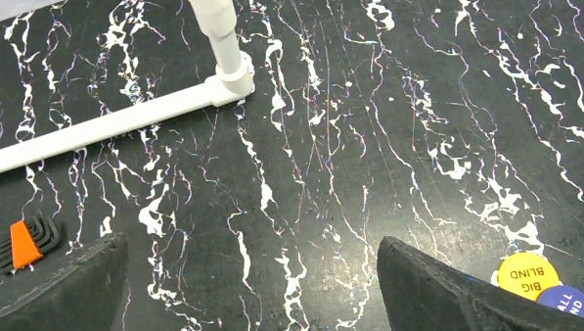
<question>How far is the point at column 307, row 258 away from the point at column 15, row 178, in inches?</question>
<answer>approximately 14.1in</answer>
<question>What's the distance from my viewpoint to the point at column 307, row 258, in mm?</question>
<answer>approximately 411mm</answer>
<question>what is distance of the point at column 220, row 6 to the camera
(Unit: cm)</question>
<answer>approximately 35.1cm</answer>
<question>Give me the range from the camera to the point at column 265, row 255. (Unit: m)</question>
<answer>approximately 0.415m</answer>
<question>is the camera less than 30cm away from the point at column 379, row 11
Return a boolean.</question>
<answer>false</answer>
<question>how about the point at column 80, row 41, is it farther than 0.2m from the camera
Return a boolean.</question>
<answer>true</answer>
